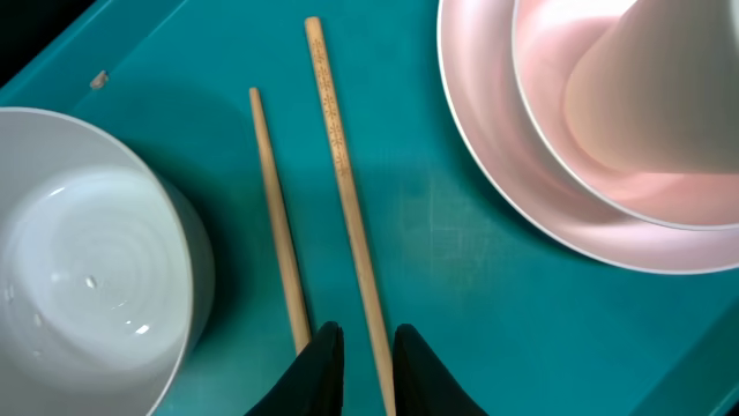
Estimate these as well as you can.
Measured along the approach axis, the fingertips are short of the pale pink round plate located at (642, 246) by 6 cm.
The horizontal offset in the image from the tool tip to the pale pink round plate located at (642, 246) is 11 cm to the right.
